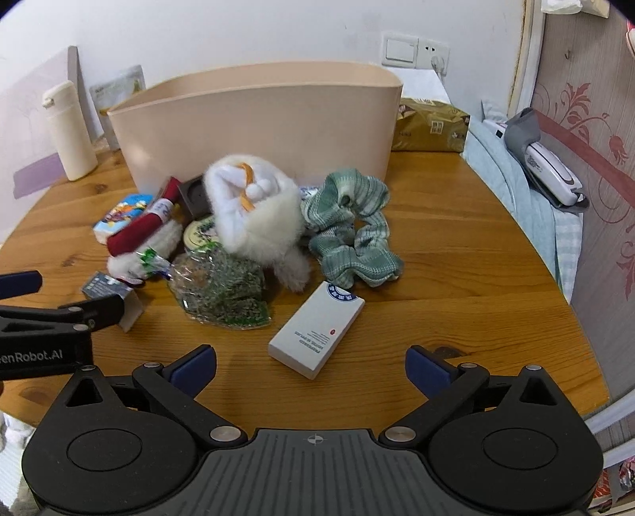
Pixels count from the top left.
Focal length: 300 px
point 162,391 range from camera:
7 centimeters
depth of the white box @ 317,334:
17 centimeters
point 226,241 z distance from camera:
18 centimeters
sensor-to-green scrunchie @ 352,225 distance:
21 centimeters
larger camera distance point 277,126 or point 104,362:
point 277,126
